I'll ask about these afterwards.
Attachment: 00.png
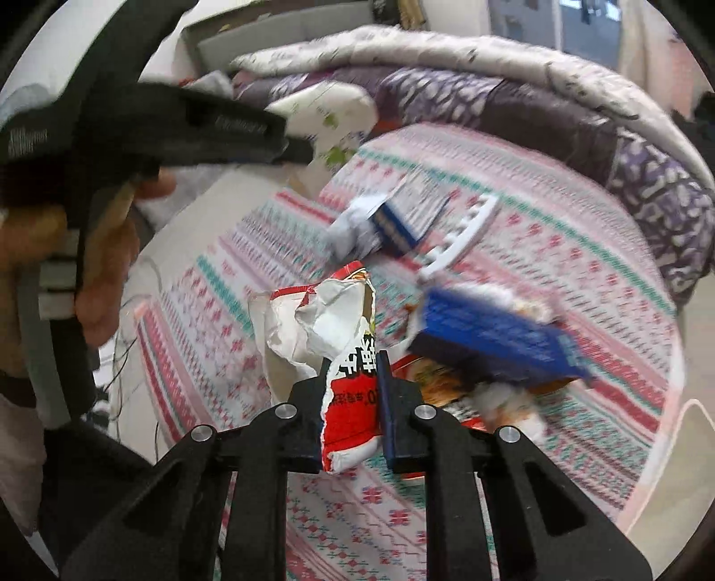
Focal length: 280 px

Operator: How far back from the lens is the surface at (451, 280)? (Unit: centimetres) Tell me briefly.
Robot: Around 26.2 centimeters.
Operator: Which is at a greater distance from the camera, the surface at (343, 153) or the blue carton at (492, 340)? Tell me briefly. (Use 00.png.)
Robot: The surface at (343, 153) is further away.
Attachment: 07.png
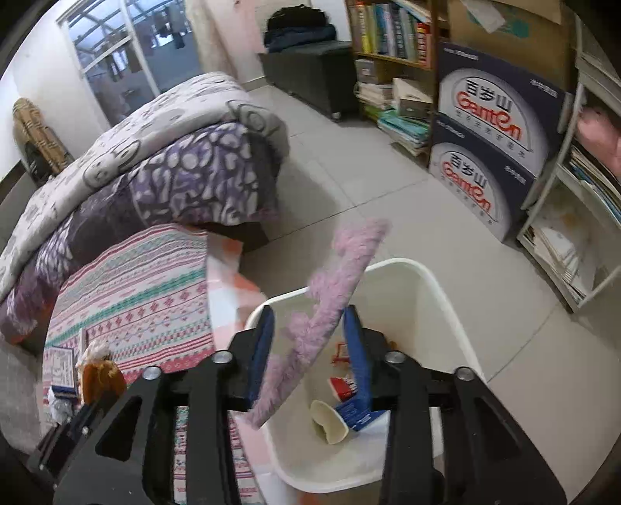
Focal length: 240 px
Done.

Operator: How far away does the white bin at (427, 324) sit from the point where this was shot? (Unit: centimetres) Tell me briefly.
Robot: Approximately 27.9 centimeters.
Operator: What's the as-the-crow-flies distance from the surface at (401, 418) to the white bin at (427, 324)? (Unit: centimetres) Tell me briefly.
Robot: About 26.8 centimeters, straight-line.
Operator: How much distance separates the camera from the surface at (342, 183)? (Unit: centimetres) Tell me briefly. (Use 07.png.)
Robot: It's about 78.5 centimeters away.
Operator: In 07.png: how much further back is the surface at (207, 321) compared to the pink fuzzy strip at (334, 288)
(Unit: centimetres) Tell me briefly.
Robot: I'd say 14.5 centimeters.
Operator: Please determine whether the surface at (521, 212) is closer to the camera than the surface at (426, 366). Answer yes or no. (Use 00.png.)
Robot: No.
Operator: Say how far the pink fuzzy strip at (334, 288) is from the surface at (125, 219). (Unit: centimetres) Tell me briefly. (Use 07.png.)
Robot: Straight line: 51.4 centimeters.
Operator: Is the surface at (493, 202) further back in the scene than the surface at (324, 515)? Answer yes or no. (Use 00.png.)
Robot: Yes.
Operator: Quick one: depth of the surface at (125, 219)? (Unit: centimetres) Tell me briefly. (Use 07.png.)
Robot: That's 40.6 centimeters.
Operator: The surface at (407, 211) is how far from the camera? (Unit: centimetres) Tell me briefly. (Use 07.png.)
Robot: About 66.5 centimeters.
